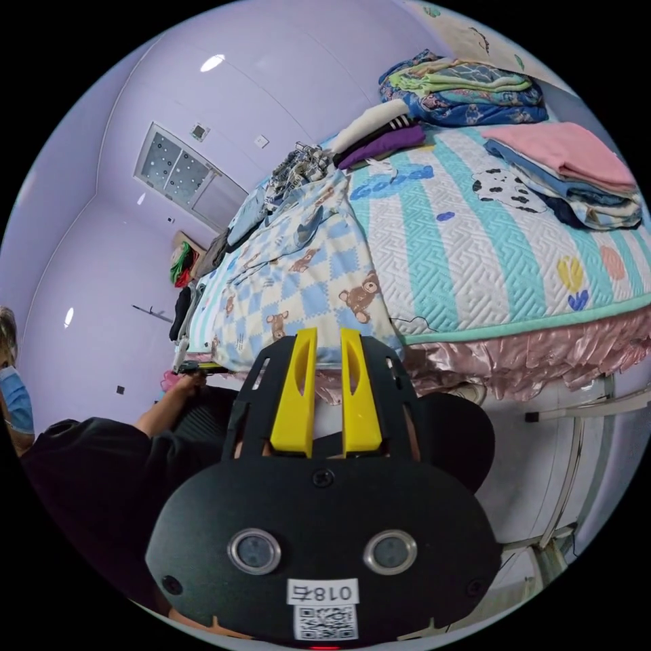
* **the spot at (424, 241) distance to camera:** 278 millimeters
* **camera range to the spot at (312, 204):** 562 millimeters
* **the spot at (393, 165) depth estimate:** 435 millimeters
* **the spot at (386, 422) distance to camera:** 66 millimeters
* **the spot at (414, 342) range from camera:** 285 millimeters
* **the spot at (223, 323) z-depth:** 589 millimeters
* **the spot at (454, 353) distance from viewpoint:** 271 millimeters
